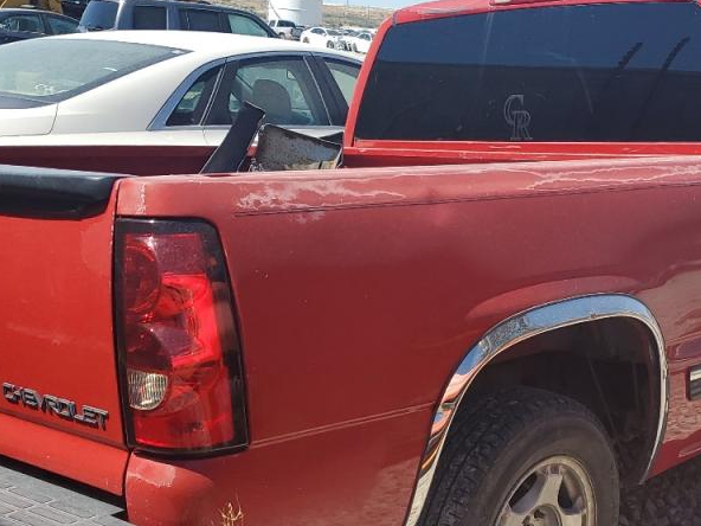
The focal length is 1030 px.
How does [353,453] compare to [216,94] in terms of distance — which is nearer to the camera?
[353,453]

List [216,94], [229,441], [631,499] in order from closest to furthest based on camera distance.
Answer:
[229,441], [631,499], [216,94]

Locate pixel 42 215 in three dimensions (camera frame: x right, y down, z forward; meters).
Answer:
(-0.63, -0.10, 2.23)

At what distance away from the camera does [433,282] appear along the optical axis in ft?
7.73

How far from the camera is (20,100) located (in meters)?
6.32

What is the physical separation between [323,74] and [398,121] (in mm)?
3023

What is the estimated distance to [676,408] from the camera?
3.05m

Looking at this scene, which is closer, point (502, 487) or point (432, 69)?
point (502, 487)

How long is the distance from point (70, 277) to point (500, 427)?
112cm

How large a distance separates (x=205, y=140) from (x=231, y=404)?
4.60m

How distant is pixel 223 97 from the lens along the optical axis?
21.7 feet

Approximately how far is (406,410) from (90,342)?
707mm

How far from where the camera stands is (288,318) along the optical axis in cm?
213

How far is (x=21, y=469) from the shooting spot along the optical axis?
2393 mm

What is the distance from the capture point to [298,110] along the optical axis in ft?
23.3

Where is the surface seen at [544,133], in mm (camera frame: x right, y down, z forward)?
(734, -490, 3884)

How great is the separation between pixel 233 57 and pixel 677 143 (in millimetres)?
3791

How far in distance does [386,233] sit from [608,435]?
1.29m

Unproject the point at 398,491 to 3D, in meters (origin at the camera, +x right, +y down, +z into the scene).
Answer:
(0.11, 0.54, 2.41)

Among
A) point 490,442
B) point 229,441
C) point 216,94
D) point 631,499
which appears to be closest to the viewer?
point 229,441

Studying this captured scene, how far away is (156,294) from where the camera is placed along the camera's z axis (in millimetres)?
2050

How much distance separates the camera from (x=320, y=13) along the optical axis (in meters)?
49.6

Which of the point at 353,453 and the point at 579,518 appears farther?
the point at 579,518
